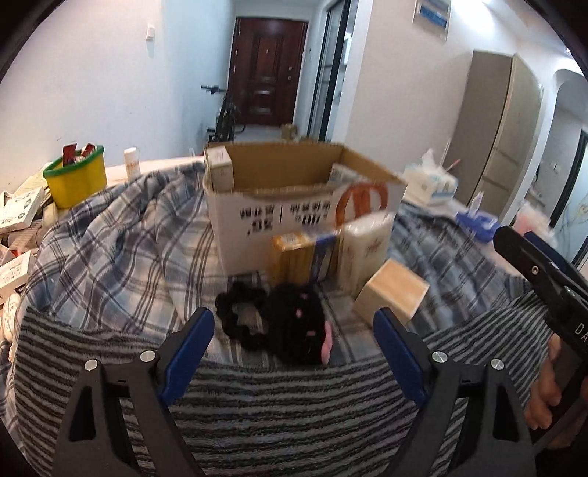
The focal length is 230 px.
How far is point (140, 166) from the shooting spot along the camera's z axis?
0.413 metres

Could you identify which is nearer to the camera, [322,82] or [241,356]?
[241,356]

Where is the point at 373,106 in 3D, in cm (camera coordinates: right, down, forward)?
(54.3, -97.0, 126.0)

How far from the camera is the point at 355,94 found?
120.3cm

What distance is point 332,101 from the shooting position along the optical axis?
2.060m

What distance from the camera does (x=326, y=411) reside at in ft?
0.379

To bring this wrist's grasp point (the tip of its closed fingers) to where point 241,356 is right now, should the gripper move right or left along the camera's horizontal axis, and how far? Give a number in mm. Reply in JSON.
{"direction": "left", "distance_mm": 41}

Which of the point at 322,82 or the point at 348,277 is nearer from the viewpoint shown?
the point at 348,277

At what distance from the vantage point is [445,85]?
1.091 meters

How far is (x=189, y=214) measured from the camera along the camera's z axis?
0.291 meters

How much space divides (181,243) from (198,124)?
2.310 meters

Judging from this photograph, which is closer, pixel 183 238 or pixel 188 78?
pixel 183 238

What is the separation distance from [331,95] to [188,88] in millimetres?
1464

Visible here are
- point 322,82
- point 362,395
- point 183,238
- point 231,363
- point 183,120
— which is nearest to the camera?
point 362,395

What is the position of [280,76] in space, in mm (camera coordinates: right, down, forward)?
(-236, -2950, 3069)

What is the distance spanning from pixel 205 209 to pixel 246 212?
0.152m

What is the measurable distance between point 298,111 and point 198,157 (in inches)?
136.50

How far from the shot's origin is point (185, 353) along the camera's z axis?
0.236ft

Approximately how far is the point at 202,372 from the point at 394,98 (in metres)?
1.742

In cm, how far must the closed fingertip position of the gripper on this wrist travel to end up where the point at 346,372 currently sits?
7.0

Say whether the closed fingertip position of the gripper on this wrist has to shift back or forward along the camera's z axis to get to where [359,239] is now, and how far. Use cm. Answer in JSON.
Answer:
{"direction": "forward", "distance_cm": 5.6}

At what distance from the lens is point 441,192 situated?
431 millimetres

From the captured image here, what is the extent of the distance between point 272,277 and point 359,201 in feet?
0.378

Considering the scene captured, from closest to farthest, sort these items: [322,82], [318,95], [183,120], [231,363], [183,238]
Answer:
[231,363]
[183,238]
[183,120]
[322,82]
[318,95]

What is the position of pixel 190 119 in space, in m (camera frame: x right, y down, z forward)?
(-0.957, -1.200, 1.694)

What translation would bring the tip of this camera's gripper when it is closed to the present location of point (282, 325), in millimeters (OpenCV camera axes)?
(-7, 17, 15)

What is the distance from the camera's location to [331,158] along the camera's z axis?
0.319 metres
